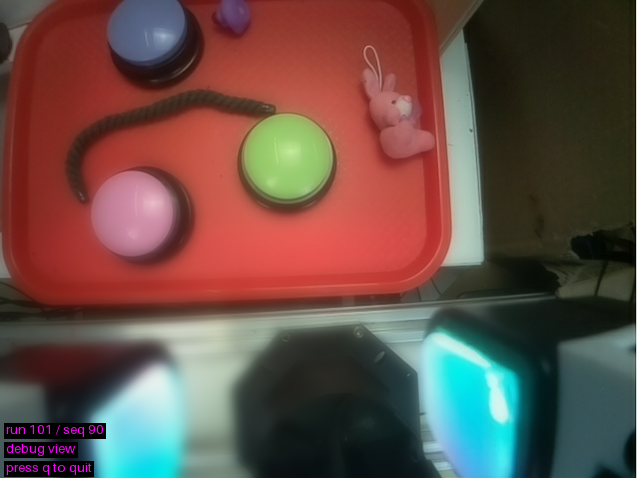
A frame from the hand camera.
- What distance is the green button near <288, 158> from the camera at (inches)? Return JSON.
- {"answer_in": 11.1}
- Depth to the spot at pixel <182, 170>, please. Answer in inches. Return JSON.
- {"answer_in": 11.9}
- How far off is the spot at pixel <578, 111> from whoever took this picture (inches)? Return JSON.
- {"answer_in": 10.3}
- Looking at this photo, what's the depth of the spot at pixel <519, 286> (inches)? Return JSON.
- {"answer_in": 13.9}
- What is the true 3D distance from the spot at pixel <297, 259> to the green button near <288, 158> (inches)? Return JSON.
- {"answer_in": 3.6}
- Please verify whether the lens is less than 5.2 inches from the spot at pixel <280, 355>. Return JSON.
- {"answer": false}
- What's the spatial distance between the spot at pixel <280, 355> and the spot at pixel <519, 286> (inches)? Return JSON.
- {"answer_in": 10.8}
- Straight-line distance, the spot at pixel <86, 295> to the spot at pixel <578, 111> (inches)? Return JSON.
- {"answer_in": 18.4}
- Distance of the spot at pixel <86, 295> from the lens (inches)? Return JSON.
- {"answer_in": 11.4}
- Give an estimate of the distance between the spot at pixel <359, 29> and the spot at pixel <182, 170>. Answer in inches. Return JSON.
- {"answer_in": 8.7}
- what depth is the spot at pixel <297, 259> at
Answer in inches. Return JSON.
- {"answer_in": 12.1}
